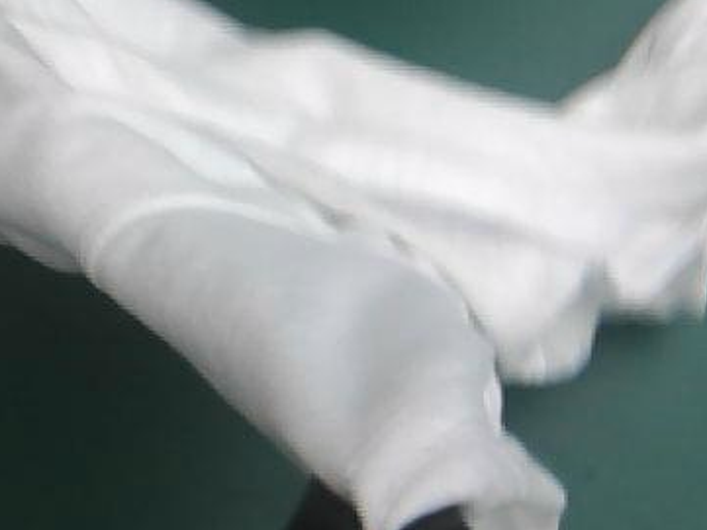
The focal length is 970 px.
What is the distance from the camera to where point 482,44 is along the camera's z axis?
398mm

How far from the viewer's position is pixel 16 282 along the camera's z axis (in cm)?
39.4

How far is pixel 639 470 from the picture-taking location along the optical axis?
0.365 meters

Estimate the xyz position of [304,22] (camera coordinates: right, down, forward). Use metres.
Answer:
(-0.020, -0.100, 0.403)

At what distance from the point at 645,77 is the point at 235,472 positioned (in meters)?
0.223

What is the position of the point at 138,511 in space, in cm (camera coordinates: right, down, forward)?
(-8.3, 9.5, 37.3)

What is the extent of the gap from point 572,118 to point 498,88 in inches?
1.35

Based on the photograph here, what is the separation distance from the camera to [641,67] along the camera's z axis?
38.5cm

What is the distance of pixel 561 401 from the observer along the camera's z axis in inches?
14.64

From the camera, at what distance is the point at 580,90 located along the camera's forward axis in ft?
1.286

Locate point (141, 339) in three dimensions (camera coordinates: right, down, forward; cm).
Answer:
(-8.4, 3.0, 38.7)

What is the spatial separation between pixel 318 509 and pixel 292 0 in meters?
0.331

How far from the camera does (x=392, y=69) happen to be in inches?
15.64

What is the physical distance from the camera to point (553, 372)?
0.364 m

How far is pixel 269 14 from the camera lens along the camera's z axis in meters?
0.404
